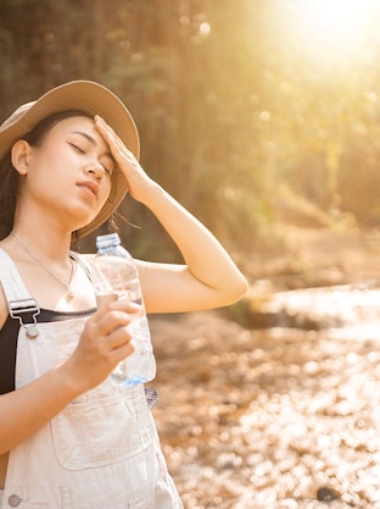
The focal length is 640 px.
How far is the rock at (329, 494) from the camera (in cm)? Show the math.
Opposite edges: (316, 493), (340, 494)
Actual span ≈ 13.1 cm
Span in the image = sqrt((340 - 316)^2 + (494 - 493)^2) = 24 px
Distance = focal length * actual span / span in the image = 640 * 13.1 / 24 = 349.3 cm
